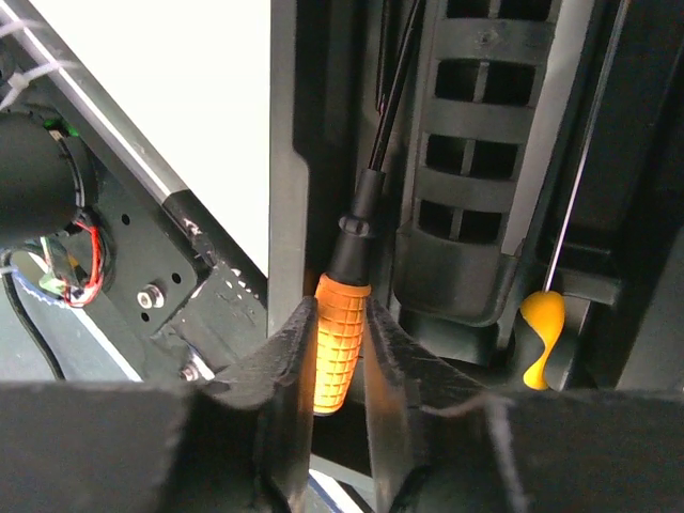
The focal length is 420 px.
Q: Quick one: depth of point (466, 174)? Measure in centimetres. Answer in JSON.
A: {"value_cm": 10.4}
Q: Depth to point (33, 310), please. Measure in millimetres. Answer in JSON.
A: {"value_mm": 289}
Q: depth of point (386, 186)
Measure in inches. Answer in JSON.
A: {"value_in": 6.0}
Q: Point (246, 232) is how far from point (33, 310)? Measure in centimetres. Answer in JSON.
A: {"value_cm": 19.8}
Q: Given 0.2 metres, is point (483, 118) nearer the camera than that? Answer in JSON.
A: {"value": true}
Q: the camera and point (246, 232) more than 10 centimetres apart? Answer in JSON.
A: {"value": true}
